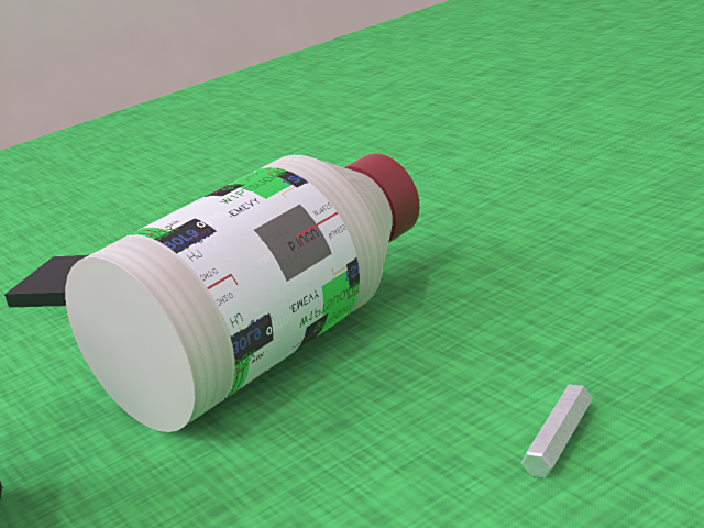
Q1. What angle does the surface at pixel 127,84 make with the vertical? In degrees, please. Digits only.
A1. 0

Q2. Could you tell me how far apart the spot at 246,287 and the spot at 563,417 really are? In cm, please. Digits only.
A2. 9.3

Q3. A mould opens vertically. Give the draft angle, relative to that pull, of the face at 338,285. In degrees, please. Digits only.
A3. 9

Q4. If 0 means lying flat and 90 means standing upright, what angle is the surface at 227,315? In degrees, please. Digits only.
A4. 77

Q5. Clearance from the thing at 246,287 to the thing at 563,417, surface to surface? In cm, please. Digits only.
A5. 7.7

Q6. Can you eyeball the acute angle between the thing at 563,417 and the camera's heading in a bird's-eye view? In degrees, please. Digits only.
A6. 34

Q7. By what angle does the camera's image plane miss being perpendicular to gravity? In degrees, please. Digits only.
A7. 67

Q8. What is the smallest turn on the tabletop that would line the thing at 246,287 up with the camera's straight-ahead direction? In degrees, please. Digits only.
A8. 46

